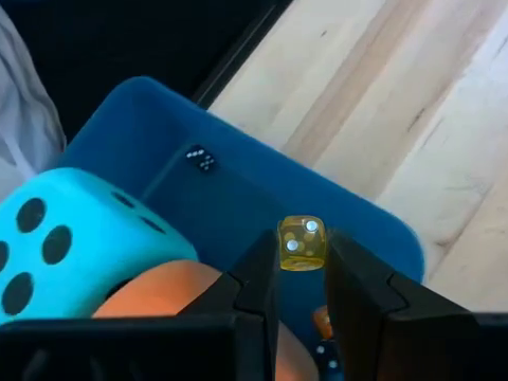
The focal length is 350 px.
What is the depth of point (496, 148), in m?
0.186
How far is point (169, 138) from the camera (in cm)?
23.5
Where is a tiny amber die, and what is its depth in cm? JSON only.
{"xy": [303, 248], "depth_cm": 10.0}
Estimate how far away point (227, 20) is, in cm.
28.5
